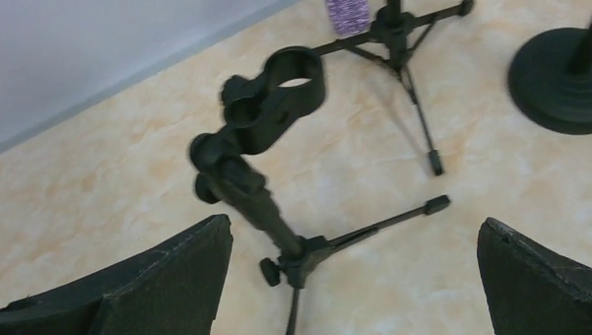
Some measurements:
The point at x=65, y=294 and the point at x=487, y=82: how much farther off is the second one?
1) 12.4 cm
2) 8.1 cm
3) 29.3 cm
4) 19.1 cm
3
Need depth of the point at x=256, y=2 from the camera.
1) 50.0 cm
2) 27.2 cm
1
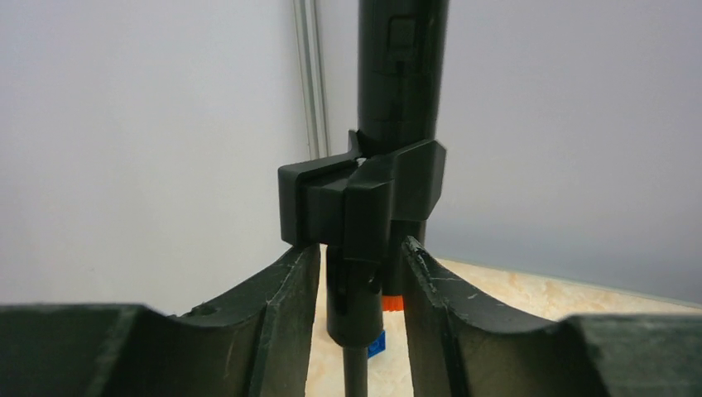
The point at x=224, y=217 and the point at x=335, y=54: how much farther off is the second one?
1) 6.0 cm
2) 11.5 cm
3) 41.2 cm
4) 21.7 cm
2
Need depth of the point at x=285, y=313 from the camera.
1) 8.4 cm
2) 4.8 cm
1
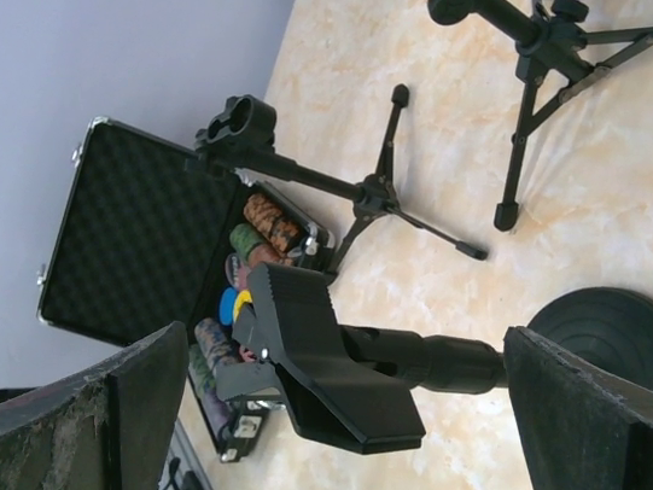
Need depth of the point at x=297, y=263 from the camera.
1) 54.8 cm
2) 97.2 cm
1
